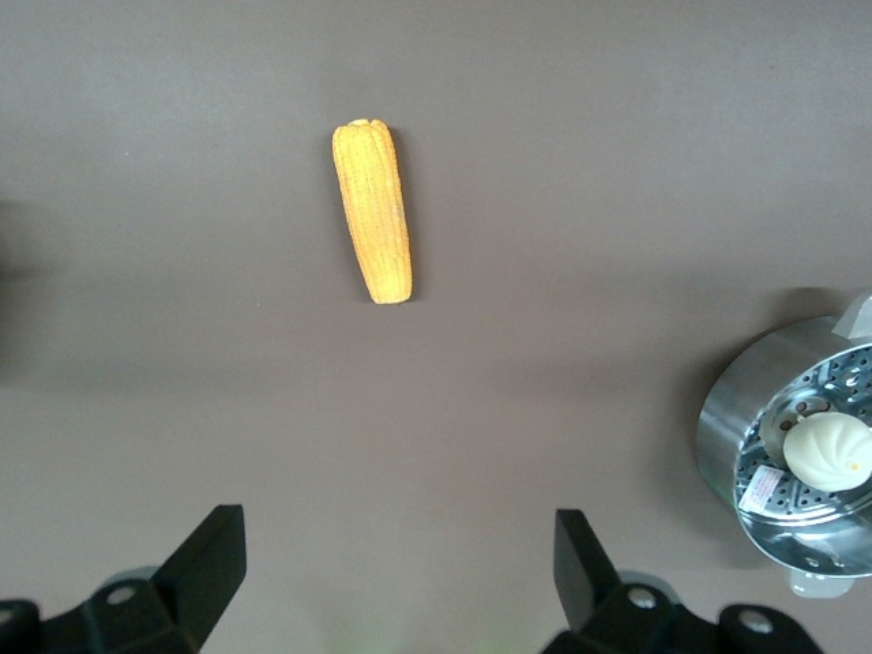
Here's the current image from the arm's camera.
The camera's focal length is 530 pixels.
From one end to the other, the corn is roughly 6.0 in.
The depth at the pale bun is 19.8 in.
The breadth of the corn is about 1.9 in.
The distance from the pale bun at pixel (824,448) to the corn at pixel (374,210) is 18.9 in.
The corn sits 17.1 in from the camera.
